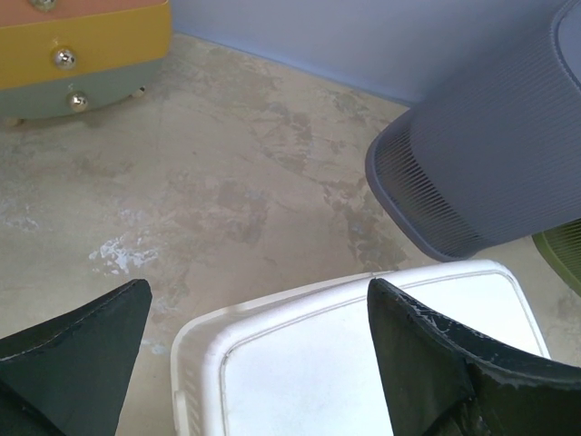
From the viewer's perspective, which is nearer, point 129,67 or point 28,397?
point 28,397

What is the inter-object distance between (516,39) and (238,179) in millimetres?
361

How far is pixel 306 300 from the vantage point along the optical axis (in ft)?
1.093

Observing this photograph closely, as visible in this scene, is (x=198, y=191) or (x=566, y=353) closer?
(x=198, y=191)

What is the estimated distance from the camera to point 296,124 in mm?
602

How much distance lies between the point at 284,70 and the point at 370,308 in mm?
552

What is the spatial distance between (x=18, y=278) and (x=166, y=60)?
0.349 metres

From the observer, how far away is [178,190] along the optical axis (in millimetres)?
515

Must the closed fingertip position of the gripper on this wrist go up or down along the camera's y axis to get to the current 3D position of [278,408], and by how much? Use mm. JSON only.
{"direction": "down", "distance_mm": 123}

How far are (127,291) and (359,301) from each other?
0.255 m

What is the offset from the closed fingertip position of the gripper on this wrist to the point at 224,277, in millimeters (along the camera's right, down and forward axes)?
(-74, 51, 355)

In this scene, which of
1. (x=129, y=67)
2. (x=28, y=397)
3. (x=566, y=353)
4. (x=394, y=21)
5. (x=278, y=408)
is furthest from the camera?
(x=566, y=353)

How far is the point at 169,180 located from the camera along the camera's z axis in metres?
0.514

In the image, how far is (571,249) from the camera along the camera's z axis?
2.150 feet

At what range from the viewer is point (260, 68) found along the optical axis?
1.998ft

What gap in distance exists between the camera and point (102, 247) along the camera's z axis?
0.465 meters

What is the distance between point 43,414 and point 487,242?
1.838 ft

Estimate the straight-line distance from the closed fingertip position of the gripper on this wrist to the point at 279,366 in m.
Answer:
0.186

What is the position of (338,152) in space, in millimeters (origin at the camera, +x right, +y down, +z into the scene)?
(74, -102, 612)

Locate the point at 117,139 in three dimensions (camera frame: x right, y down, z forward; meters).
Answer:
(-0.228, -0.103, 0.507)

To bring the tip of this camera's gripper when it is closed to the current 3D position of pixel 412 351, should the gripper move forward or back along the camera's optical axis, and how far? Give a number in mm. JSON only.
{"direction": "back", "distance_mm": 48}

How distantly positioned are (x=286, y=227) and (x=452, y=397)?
1.553 ft

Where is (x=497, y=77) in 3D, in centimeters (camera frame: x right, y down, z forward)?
(21.7, -14.7, 41.4)

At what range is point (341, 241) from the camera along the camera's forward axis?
1.878 feet

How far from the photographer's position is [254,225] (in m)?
0.535

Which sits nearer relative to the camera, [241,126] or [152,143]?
[152,143]

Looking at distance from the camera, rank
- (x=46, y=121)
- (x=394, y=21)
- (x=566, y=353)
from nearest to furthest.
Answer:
(x=46, y=121)
(x=394, y=21)
(x=566, y=353)
